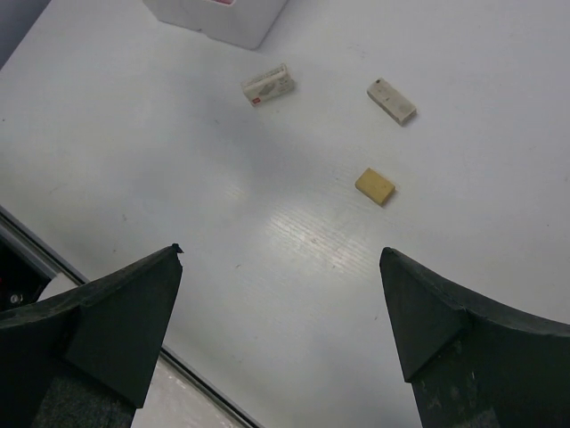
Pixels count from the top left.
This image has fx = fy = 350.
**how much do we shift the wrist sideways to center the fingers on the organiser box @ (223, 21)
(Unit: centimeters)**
Left: 7.7 centimeters

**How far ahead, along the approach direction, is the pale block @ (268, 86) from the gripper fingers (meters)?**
0.273 meters

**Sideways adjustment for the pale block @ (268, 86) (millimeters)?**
Left: 23 millimeters

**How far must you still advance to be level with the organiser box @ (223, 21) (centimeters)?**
34.9 centimeters

